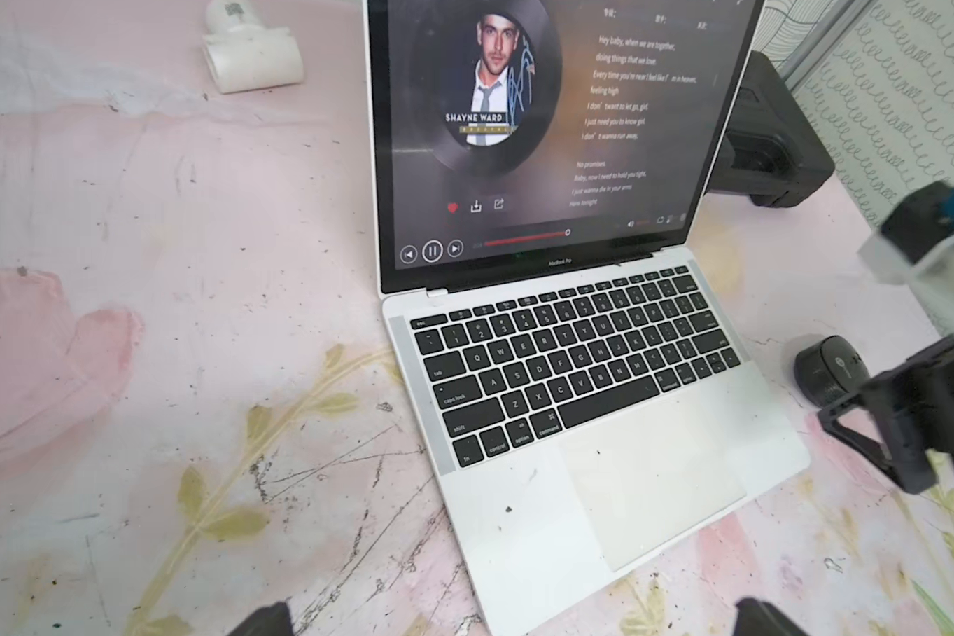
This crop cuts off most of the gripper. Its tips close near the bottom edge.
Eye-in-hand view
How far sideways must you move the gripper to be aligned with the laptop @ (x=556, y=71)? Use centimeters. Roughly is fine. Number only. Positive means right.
+3
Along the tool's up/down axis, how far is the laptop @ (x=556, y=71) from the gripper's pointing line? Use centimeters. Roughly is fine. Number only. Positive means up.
+11
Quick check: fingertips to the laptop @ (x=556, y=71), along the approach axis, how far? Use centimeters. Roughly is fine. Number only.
28
